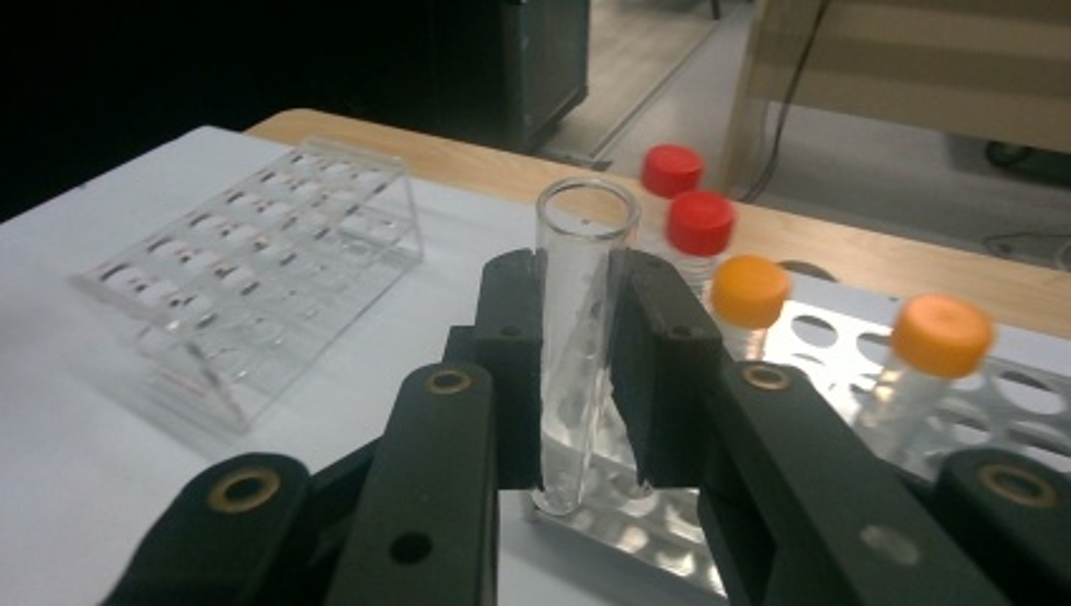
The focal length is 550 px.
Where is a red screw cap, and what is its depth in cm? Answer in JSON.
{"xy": [670, 175], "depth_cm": 18.9}
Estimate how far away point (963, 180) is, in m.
1.70
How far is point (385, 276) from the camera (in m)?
0.35
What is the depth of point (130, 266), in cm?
26.0
